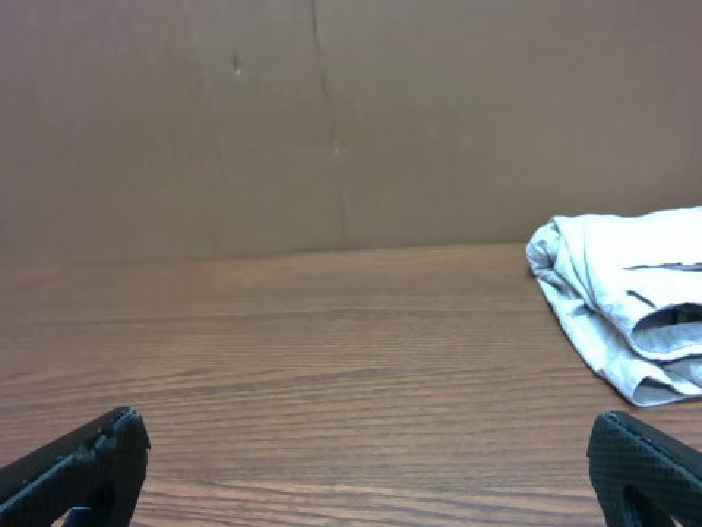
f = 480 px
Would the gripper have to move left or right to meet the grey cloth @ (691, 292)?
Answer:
Right
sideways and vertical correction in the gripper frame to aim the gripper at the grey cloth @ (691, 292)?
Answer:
Right by 9.8 inches / down by 4.0 inches
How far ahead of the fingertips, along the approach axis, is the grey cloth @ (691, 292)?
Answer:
9.9 inches
